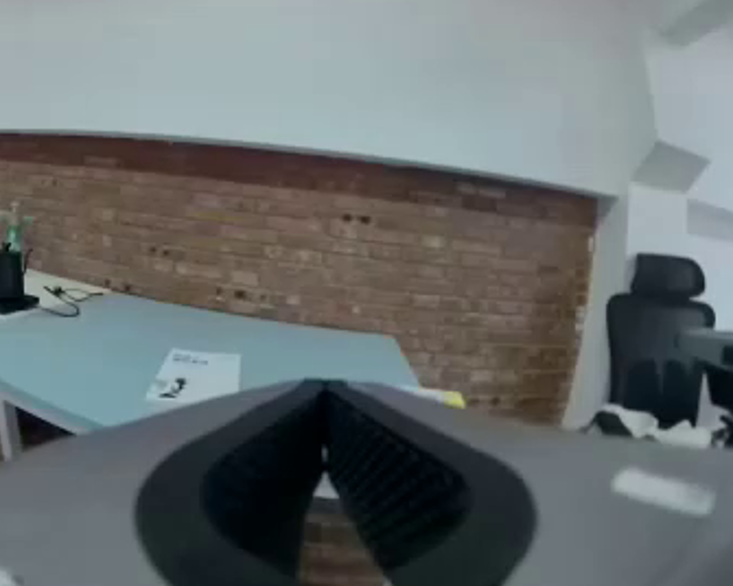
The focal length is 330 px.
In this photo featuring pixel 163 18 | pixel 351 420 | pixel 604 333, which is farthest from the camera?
pixel 604 333

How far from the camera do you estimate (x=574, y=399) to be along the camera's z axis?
4.755ft

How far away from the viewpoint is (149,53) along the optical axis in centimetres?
89.6

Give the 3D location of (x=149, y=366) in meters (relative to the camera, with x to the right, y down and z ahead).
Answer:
(-0.502, 0.194, 0.693)

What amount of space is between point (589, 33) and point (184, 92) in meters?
1.756

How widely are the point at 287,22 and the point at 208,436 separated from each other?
4.486ft

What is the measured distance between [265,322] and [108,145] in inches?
40.69

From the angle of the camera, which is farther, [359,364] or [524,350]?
[524,350]

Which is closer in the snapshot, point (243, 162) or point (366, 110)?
point (366, 110)

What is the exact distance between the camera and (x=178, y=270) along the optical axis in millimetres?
1190

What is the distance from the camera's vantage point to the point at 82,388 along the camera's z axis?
1.718 feet

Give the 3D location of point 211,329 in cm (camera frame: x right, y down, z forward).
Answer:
(-50.9, 13.5, 103.6)

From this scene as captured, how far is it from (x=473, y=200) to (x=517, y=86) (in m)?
0.482

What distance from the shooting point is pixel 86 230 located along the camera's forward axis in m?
1.112

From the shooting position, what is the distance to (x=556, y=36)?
105.3cm

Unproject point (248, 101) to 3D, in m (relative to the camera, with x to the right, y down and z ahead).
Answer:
(-0.411, -0.671, 0.986)

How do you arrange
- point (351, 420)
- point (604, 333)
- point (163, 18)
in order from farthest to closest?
point (604, 333) > point (163, 18) > point (351, 420)

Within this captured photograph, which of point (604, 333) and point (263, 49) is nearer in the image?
point (263, 49)

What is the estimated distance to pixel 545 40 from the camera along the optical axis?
1.052 metres

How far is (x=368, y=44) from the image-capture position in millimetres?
992

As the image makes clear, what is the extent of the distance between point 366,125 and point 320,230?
427 mm

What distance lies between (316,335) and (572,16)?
1.747 m

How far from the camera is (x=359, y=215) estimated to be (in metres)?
1.234
